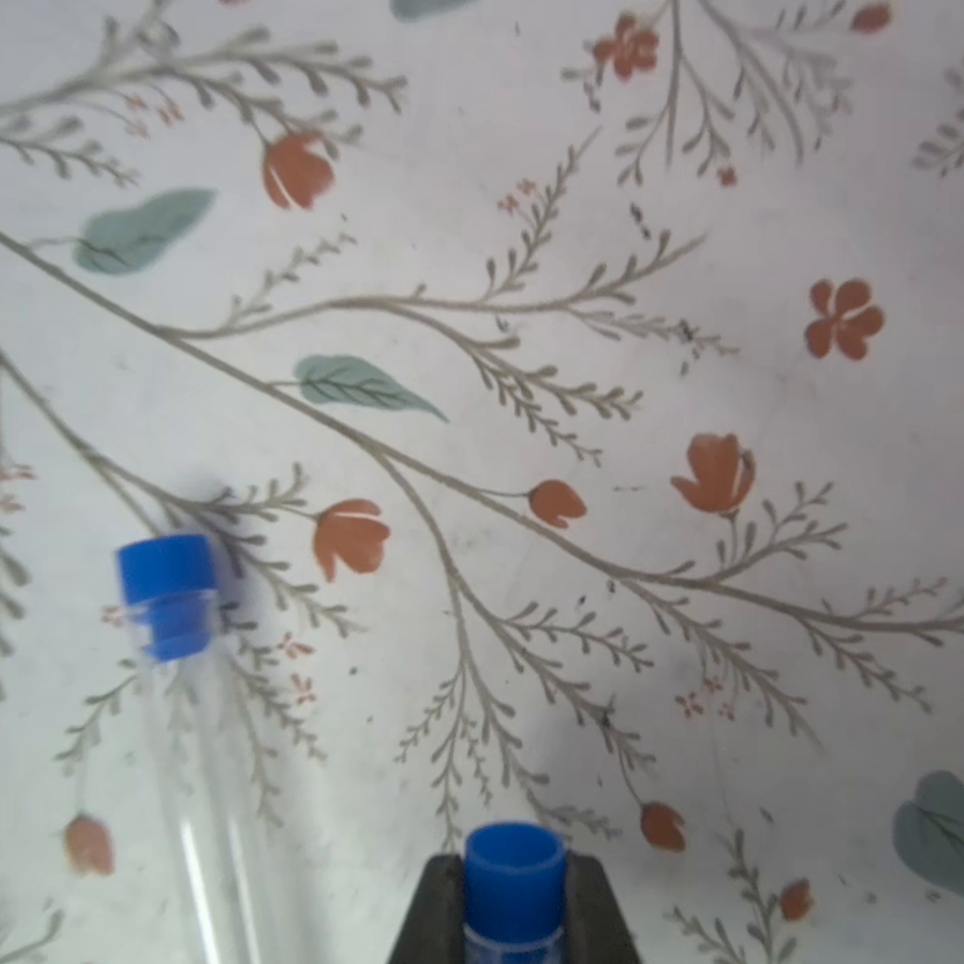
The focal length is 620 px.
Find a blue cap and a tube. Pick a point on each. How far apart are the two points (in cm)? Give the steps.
Blue cap: at (166, 567), depth: about 11.2 cm
Tube: at (228, 875), depth: about 11.9 cm
Difference across the image: about 5.6 cm
Depth difference = 11.9 - 11.2 = 0.7 cm
Distance = sqrt(difference across the image^2 + depth difference^2) = sqrt(5.6^2 + 0.7^2) = 5.6 cm
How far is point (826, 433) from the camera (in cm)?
12.5
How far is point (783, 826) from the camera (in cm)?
11.9
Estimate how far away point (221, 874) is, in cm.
11.9
